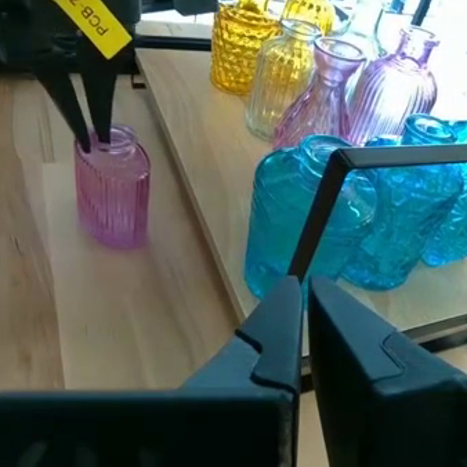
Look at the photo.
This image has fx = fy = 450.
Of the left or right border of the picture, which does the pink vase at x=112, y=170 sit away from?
Right.
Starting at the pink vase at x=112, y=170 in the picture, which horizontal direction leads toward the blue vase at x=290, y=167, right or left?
Right.
